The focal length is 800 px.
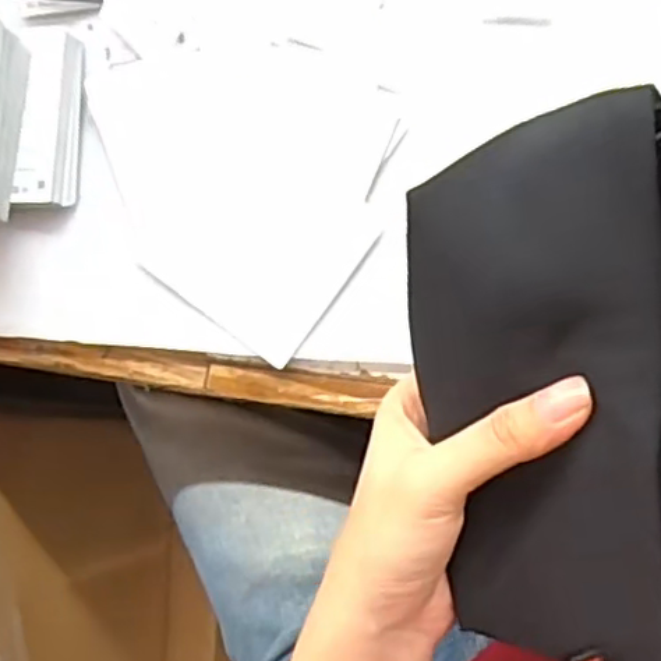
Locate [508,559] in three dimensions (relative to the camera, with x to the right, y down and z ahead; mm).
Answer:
(62, 80, 271)

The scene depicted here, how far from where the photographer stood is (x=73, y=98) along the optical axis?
0.445m

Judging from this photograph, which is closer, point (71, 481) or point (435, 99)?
point (435, 99)

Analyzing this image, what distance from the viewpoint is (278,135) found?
0.420m

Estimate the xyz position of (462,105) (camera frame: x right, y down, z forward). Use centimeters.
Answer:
(6.6, -11.1, 40.4)

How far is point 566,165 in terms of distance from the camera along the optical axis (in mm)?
234

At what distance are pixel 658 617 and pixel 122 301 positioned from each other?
30.2 centimetres

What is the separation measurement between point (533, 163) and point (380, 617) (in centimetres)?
15.7

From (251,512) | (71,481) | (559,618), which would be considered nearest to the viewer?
(559,618)

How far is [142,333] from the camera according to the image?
42.6 centimetres

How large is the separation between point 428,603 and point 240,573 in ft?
0.639

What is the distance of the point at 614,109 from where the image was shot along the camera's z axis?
8.80 inches

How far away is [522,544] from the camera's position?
0.266 metres

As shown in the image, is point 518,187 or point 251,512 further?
point 251,512

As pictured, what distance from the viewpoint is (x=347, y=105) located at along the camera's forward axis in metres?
0.413

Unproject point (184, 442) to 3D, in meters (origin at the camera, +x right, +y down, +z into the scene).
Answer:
(-0.089, 0.070, 0.498)

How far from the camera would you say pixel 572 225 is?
0.234 metres

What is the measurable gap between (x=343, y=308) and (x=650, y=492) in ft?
0.655

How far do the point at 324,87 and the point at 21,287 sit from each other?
19.4cm

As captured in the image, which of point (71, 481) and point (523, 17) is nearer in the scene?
point (523, 17)

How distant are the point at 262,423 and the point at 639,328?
291 millimetres

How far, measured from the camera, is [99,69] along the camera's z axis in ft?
1.467

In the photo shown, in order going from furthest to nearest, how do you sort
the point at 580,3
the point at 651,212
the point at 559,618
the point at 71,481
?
1. the point at 71,481
2. the point at 580,3
3. the point at 559,618
4. the point at 651,212
